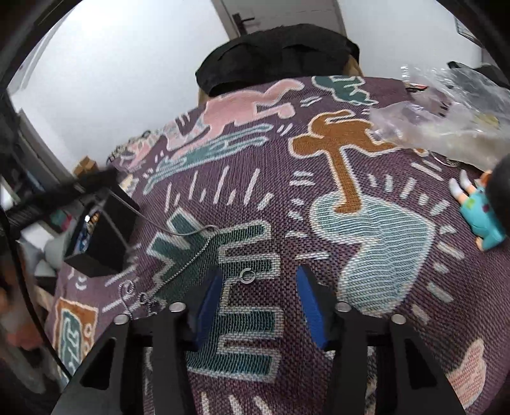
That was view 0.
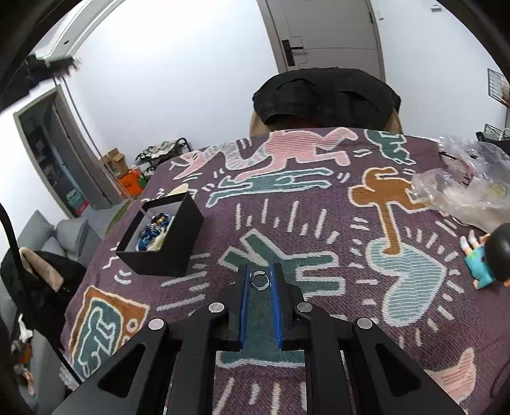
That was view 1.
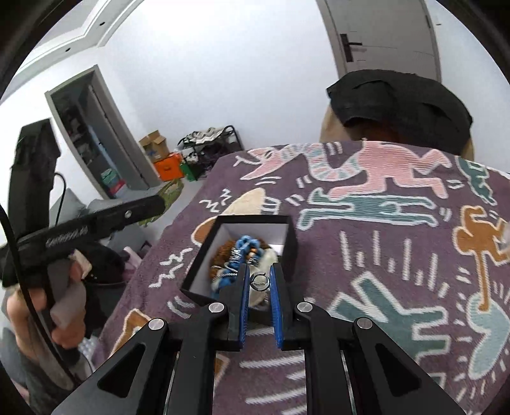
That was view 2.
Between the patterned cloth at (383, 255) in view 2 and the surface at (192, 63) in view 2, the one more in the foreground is the patterned cloth at (383, 255) in view 2.
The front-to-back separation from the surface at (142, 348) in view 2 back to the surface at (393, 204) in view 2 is 20.3 centimetres.
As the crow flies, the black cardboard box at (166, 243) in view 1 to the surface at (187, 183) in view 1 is 24.9 centimetres.
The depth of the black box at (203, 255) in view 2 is 23.4 centimetres.
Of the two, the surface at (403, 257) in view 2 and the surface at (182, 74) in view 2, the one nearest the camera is the surface at (403, 257) in view 2.
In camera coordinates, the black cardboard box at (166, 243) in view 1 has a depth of 22.2 centimetres.
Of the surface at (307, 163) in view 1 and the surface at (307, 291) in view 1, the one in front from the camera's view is the surface at (307, 291) in view 1.
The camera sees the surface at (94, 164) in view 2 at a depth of 241.6 centimetres.
